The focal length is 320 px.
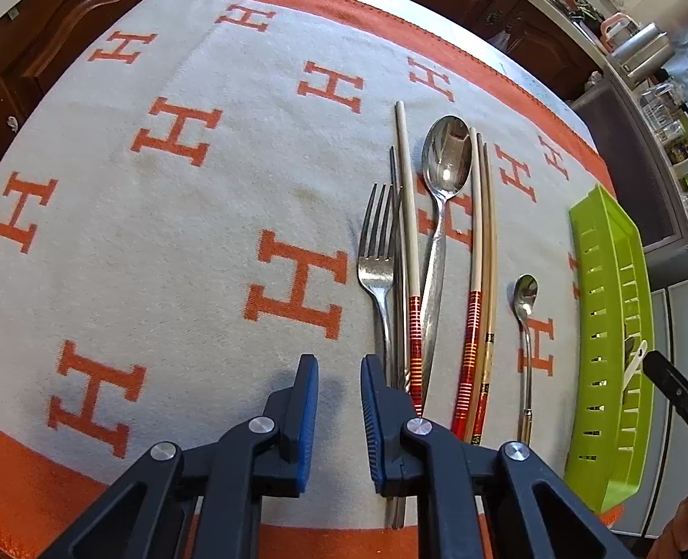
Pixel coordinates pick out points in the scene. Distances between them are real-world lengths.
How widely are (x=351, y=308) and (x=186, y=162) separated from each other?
118mm

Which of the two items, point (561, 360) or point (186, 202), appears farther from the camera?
point (561, 360)

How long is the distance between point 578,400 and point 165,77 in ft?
1.313

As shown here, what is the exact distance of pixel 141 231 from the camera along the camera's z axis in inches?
5.21

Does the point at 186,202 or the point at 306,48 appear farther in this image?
the point at 306,48

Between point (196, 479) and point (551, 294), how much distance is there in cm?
26.4

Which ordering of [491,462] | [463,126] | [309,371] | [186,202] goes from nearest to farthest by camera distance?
[491,462] → [309,371] → [186,202] → [463,126]

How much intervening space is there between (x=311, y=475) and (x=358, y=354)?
0.064m

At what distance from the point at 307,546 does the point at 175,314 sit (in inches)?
5.14

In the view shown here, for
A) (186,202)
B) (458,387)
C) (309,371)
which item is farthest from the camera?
(458,387)

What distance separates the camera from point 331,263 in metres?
0.162

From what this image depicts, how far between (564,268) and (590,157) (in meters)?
0.283

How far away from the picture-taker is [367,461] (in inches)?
5.50

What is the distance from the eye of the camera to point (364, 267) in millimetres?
167

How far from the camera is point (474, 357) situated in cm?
17.3

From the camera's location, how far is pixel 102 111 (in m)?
0.137

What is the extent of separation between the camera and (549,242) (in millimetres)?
238

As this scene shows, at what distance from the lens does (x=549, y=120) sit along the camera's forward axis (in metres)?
0.325

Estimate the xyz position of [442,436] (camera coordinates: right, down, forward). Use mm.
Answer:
(26, 41, 73)

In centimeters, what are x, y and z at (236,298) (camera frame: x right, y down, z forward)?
(-4.9, 0.9, 14.1)

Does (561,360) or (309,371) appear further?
(561,360)

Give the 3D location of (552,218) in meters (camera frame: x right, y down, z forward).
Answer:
(0.196, -0.058, 0.251)

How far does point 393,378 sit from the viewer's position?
0.505 ft
